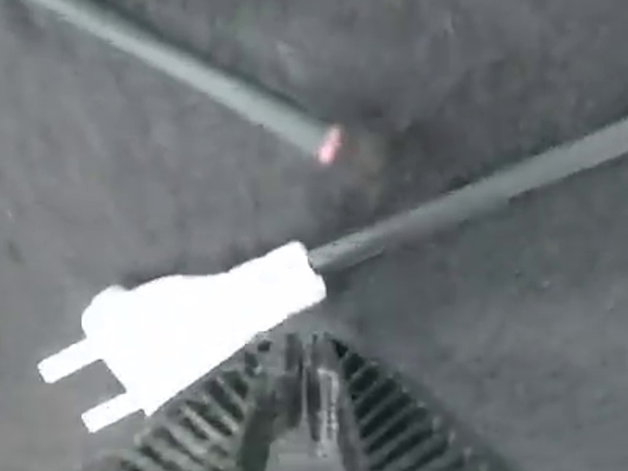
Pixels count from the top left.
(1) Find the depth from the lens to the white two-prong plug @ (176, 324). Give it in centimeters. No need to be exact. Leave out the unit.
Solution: 13
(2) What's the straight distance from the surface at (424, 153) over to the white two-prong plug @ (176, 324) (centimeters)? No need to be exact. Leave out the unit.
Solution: 5
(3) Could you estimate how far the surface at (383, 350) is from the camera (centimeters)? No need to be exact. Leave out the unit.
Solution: 13
